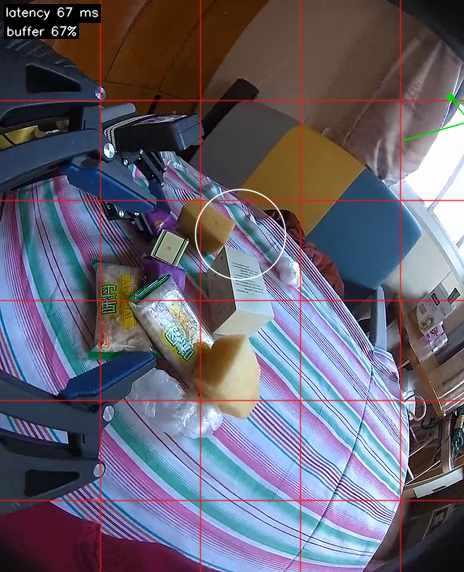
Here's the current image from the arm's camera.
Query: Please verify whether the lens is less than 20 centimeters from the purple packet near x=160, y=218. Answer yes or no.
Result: no
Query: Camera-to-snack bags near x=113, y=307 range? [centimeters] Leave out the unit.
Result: 17.4
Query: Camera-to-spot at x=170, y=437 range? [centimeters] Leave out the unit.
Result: 14.5
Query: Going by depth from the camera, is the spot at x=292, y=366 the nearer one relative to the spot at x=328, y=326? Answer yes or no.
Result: yes
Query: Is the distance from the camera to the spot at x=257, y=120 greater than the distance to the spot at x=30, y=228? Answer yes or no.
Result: yes
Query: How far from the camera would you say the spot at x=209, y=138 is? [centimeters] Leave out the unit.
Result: 101.7
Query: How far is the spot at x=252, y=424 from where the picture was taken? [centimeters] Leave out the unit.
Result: 18.5
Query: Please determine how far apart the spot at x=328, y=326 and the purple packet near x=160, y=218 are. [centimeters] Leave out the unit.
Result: 33.8
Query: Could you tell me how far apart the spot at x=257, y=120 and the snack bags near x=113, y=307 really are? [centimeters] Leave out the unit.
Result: 112.8
